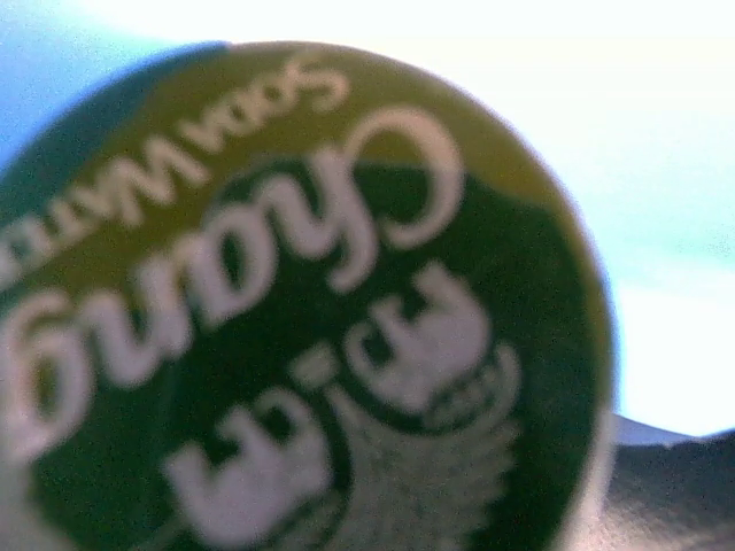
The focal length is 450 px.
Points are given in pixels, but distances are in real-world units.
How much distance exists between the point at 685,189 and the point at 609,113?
5.5 cm

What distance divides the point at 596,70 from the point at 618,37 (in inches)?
1.20

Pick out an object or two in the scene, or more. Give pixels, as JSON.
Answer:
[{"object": "green Chang cap", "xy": [300, 310]}]

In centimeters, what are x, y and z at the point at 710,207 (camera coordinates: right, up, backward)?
(16.9, 3.5, -21.8)

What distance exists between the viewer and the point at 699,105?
23.9 centimetres

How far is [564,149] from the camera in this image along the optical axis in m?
0.225

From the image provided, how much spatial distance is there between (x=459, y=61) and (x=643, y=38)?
0.111m

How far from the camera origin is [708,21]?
0.259 m

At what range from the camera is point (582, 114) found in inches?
9.20

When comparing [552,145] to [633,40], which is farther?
[633,40]

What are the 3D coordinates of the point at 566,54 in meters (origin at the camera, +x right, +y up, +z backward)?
(0.112, 0.125, -0.249)

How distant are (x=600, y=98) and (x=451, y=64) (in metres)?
0.081

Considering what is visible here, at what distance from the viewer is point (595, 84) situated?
24.2 centimetres

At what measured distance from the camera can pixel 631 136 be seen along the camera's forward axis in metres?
0.230

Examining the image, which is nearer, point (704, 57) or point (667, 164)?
point (667, 164)

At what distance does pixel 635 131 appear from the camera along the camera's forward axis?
0.758ft

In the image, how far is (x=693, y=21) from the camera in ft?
0.850
